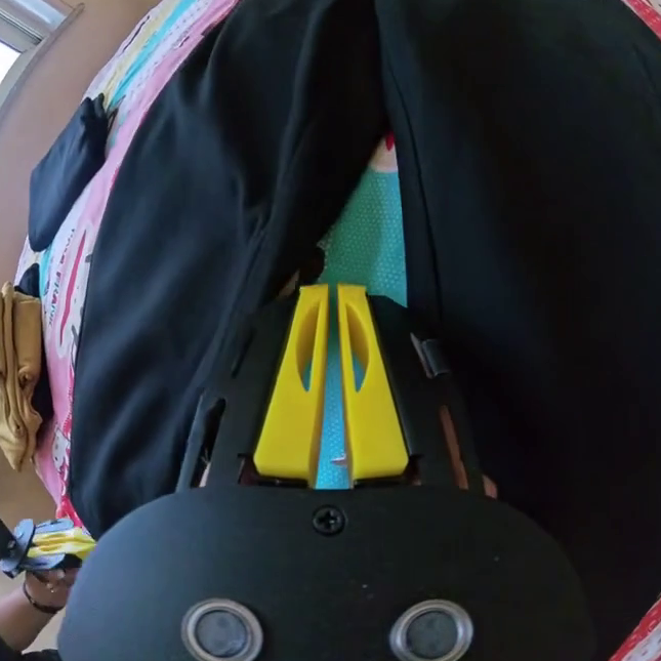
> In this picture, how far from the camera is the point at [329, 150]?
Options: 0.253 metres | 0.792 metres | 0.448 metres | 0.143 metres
0.143 metres
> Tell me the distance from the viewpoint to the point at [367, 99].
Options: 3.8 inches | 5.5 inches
5.5 inches
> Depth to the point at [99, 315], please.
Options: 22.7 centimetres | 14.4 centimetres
22.7 centimetres
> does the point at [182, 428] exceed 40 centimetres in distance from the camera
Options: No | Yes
No
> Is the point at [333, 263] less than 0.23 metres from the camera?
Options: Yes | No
Yes
